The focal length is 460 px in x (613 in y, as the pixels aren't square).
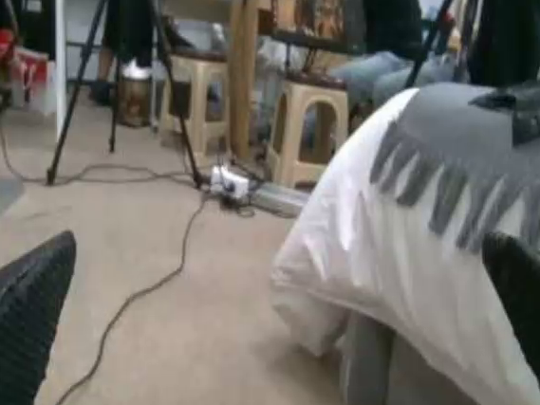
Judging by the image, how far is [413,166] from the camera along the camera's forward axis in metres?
0.790

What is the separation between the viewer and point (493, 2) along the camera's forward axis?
1232 millimetres

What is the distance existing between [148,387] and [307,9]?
65.22 inches

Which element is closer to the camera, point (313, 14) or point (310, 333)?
point (310, 333)

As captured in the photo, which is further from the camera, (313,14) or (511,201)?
(313,14)

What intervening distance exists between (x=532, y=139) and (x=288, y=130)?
1.640 metres

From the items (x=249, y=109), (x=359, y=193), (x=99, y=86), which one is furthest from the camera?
(x=99, y=86)

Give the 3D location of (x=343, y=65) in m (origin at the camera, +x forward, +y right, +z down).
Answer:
(2.464, 0.373, -0.528)

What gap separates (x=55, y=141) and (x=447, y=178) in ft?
7.625

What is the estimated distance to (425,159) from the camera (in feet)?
2.517

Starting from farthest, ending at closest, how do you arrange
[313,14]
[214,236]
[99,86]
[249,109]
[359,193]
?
1. [99,86]
2. [249,109]
3. [313,14]
4. [214,236]
5. [359,193]

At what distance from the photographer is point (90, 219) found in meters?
1.685

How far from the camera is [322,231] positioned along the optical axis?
965 mm

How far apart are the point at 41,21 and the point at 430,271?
356.5 centimetres

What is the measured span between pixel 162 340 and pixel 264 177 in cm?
135.9

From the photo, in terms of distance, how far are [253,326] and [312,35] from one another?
1.316 m

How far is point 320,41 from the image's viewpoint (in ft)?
7.359

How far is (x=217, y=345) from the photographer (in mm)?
1131

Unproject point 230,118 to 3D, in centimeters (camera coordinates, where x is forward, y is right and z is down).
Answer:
(297.7, -25.9, -40.2)

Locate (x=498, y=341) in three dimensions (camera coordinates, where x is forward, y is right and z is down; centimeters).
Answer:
(60.4, 29.2, 13.5)

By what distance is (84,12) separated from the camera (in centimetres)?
364.6

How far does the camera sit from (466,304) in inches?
26.06

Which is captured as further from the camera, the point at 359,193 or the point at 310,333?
the point at 310,333
